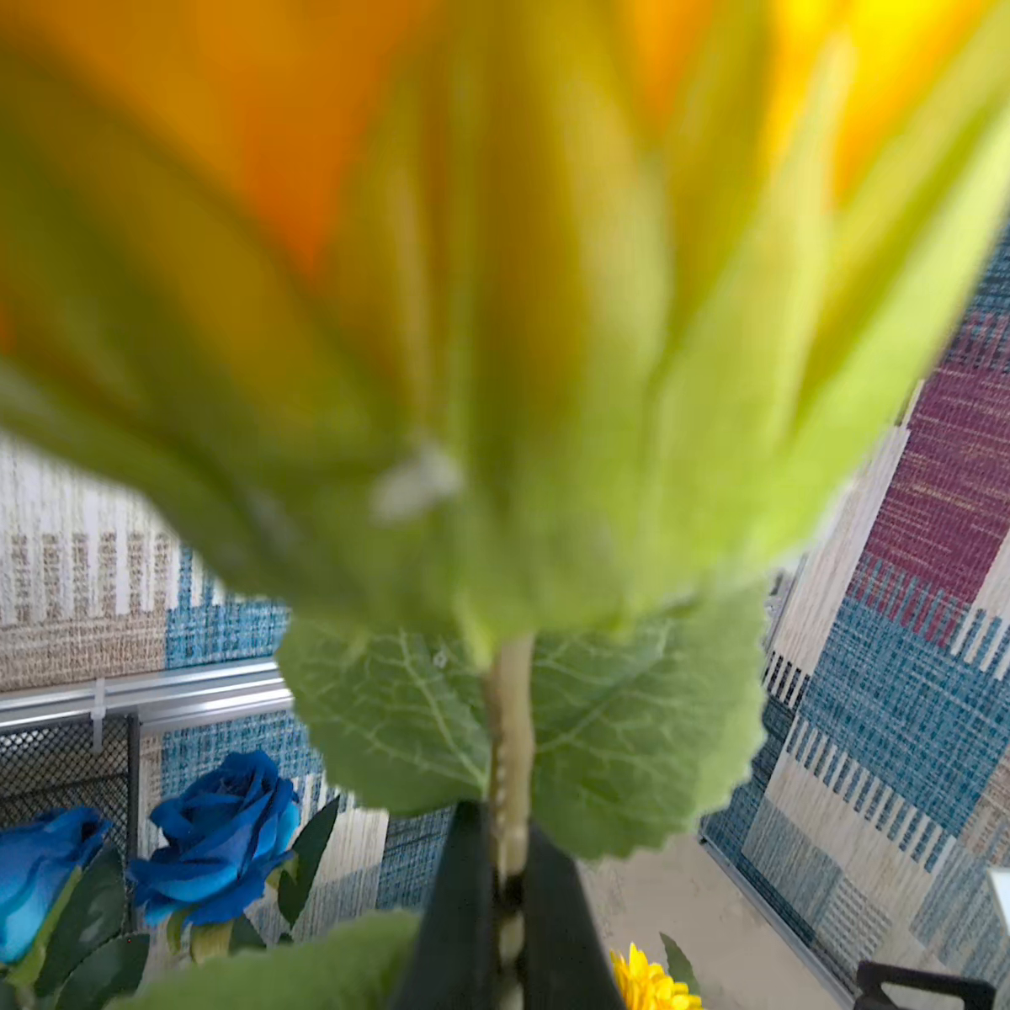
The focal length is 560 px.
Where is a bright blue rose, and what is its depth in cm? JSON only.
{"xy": [227, 826], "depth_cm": 25.1}
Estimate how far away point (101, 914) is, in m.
0.24
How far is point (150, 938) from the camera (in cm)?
24.6
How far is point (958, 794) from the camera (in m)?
0.67
